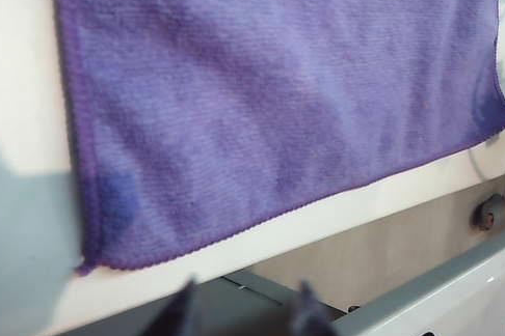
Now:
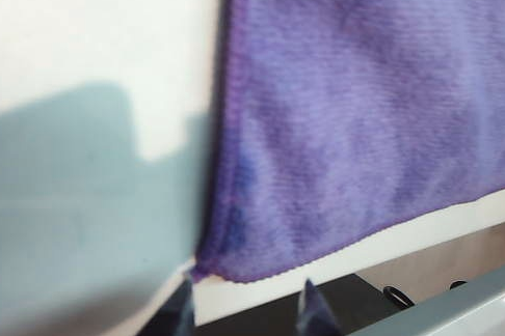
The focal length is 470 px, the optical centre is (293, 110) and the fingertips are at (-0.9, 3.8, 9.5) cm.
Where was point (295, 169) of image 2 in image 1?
[157, 164]
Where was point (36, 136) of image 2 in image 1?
out of view
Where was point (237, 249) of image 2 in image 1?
[114, 237]
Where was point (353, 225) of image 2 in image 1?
[237, 213]
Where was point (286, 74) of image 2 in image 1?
[128, 85]
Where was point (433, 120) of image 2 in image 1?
[290, 114]
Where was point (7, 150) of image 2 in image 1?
out of view
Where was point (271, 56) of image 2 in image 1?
[111, 73]
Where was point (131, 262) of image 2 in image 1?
[19, 260]
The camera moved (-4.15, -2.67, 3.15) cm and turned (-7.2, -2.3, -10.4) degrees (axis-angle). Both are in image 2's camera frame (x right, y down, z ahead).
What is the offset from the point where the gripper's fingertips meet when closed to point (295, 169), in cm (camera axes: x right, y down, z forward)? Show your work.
Match in image 1: (157, 164)
Lens distortion: small
With the camera's turn undone = (157, 164) rotated by (7.2, 2.3, 10.4) degrees = (175, 81)
Shift in x = 175 - 295 = -120 px
Pixels from centre = 175 - 293 = -118 px
Depth = (focal length * move right - pixels from centre * move ahead) / shift = (470 * (-4.15) - (-118) * 3.15) / (-120) = (-1950.5 - (-371.7)) / (-120) = -1578.8 / (-120) = 13.2 cm
Right of the camera = (x - centre x) * depth / focal length = (295 - 293) * 13.2 / 470 = 0.1 cm
Down from the camera = (y - centre y) * depth / focal length = (169 - 110) * 13.2 / 470 = 1.7 cm
Offset = (right, down, depth) - fingertips = (0.1, 1.7, 13.2) - (-0.9, 3.8, 9.5) = (1.0, -2.1, 3.7) cm
Is that point where the fingertips would close? no
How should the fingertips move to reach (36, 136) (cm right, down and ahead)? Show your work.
Match in image 1: out of view, so can't triangulate
Estimated depth ≈ 8.9 cm
Right of the camera = (x - centre x) * depth / focal length = (36 - 293) * 8.9 / 470 = -4.9 cm
Down from the camera = (y - centre y) * depth / focal length = (136 - 110) * 8.9 / 470 = 0.5 cm
Offset = (right, down, depth) - fingertips = (-4.9, 0.5, 8.9) - (-0.9, 3.8, 9.5) = (-4.0, -3.3, -0.6) cm
Is that point where the fingertips would close? no
